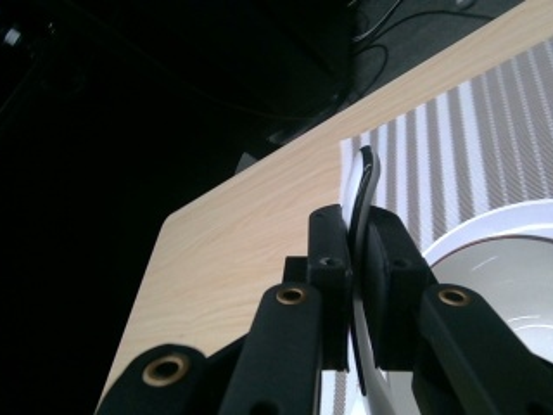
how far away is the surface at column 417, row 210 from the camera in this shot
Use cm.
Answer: 30.7 centimeters
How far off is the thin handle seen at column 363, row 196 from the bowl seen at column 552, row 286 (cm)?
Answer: 13.1 centimeters
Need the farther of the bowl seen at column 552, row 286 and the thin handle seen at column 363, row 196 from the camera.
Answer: The bowl
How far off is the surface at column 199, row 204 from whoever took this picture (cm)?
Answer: 69.5 centimeters
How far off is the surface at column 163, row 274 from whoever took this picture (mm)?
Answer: 679 millimeters
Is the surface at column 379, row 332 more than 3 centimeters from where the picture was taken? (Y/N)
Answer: Y
